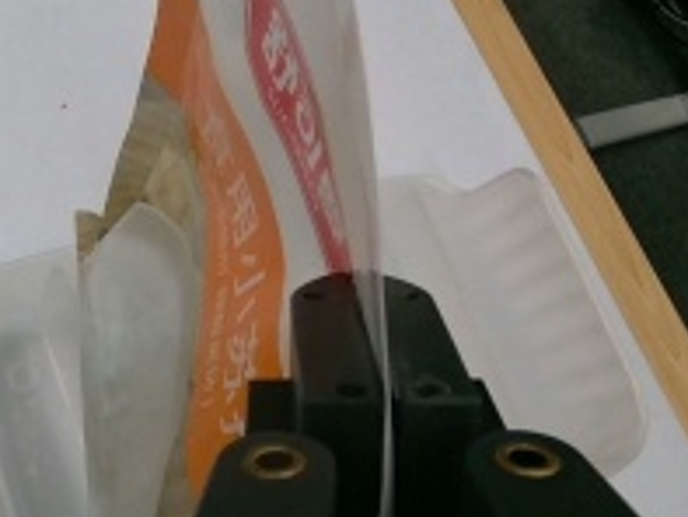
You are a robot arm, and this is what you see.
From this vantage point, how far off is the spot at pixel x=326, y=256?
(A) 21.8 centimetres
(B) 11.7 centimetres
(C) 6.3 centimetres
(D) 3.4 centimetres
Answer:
(B)
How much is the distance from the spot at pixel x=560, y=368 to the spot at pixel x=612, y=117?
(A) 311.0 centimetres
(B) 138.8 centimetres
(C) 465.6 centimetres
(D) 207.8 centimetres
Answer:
(B)
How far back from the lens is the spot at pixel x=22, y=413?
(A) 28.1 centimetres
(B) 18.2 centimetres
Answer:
(A)
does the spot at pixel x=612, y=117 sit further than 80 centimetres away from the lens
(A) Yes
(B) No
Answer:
(A)
